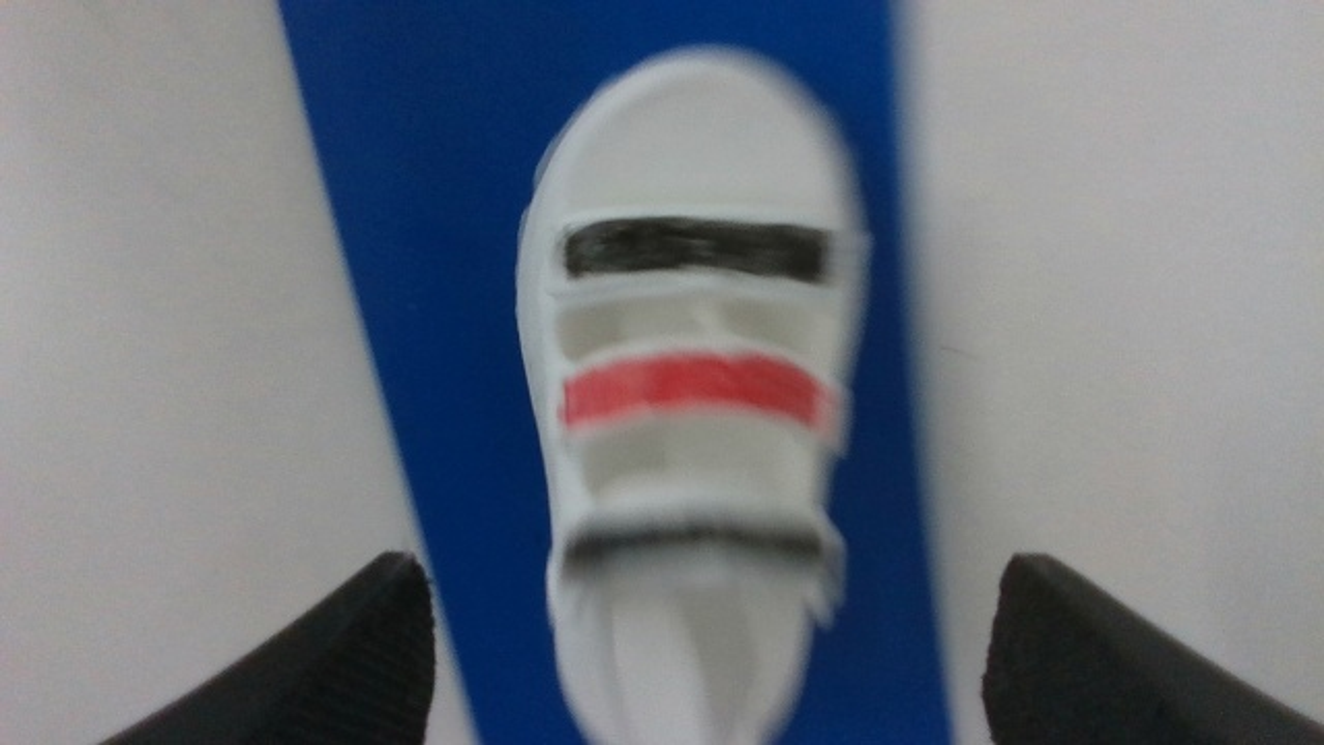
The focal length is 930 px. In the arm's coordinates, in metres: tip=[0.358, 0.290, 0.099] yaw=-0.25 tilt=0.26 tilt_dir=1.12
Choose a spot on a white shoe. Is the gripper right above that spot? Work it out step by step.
White shoe: pixel (696, 241)
Where the gripper would land: (692, 547)
Gap right in the picture: about 0.002 m
Gap up in the picture: about 0.049 m
Picture right, in the arm's axes = (cos(yaw), sin(yaw)) = (cos(-0.25), sin(-0.25)) = (0.969, -0.247)
Picture up, in the arm's axes = (-sin(yaw), cos(yaw)) = (0.247, 0.969)
Move = gap right * picture right + gap up * picture up = 0.002 * (0.969, -0.247) + 0.049 * (0.247, 0.969) = (0.014, 0.047) m
Target = tip + move = (0.358, 0.290) + (0.014, 0.047) = (0.372, 0.337) m
Length of the move = sqrt(0.014^2 + 0.047^2) = 0.049 m
Lined up (within 0.02 m)? 0.049 >= 0.02, so no
